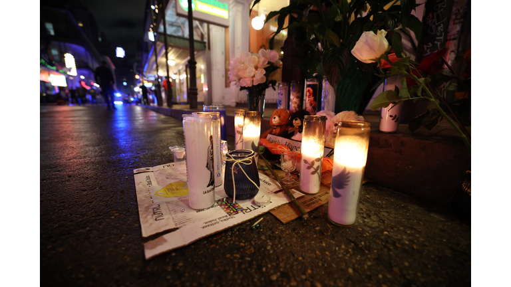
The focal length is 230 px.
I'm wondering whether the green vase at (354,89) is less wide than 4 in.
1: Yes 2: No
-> 2
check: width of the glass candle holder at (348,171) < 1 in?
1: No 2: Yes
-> 1
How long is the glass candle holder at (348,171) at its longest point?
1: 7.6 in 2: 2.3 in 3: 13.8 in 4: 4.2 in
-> 1
